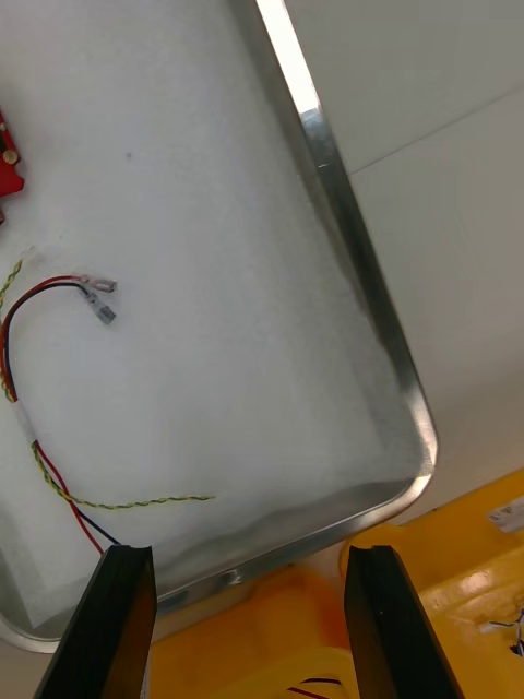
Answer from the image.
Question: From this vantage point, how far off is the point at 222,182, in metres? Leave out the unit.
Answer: 0.216

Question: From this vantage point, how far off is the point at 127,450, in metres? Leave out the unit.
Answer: 0.238

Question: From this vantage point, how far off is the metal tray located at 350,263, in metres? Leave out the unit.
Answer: 0.205

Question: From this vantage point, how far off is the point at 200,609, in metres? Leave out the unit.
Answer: 0.269

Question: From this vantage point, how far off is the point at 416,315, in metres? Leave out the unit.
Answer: 0.240

